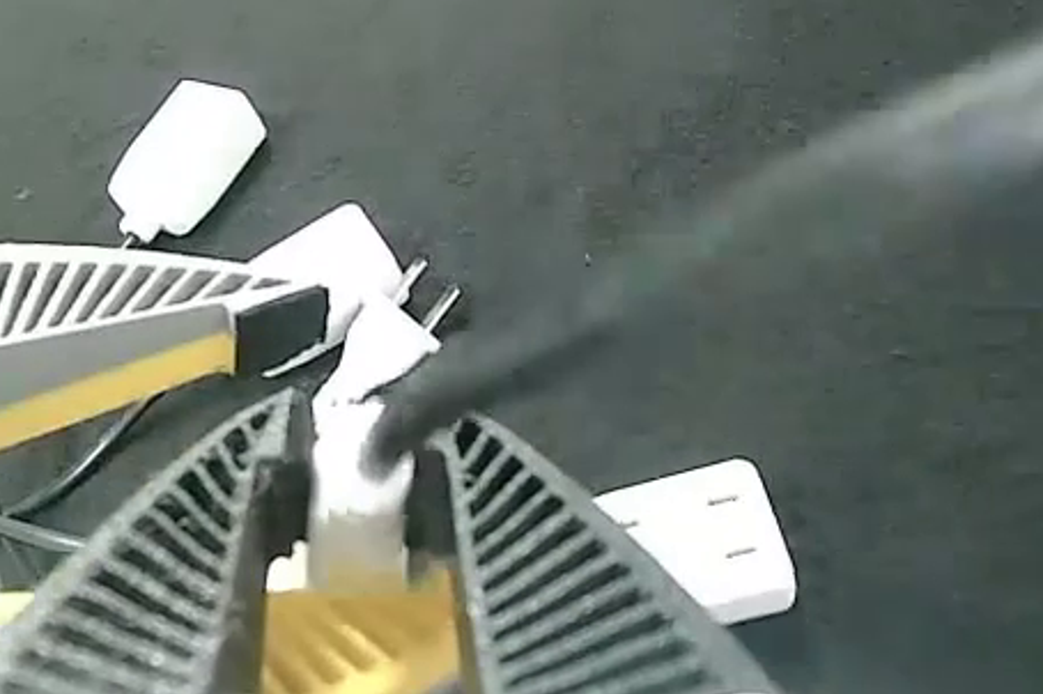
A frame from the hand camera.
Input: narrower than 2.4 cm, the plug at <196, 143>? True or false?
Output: False
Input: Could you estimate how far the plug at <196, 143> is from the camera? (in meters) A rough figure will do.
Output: 0.33 m
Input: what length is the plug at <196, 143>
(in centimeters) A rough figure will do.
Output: 6 cm
